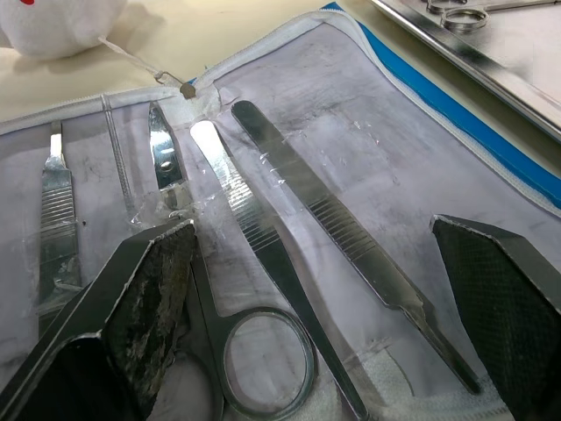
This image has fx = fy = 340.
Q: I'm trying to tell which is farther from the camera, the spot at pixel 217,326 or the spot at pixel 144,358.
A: The spot at pixel 217,326
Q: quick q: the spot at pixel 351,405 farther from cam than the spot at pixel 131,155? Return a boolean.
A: False
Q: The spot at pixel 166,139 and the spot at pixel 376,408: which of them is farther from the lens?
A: The spot at pixel 166,139
